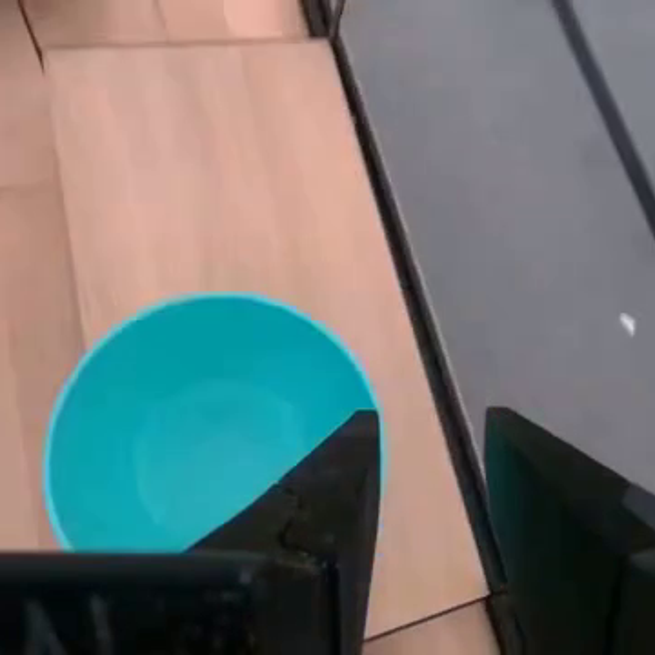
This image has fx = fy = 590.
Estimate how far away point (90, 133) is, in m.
0.374
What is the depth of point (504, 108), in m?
1.650
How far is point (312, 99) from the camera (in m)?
0.425
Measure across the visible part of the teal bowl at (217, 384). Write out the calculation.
Real size ≈ 14.1 cm
Edges: (49, 515), (310, 321)
Size in pixels = sqrt((310 - 49)^2 + (515 - 321)^2) = 325 px
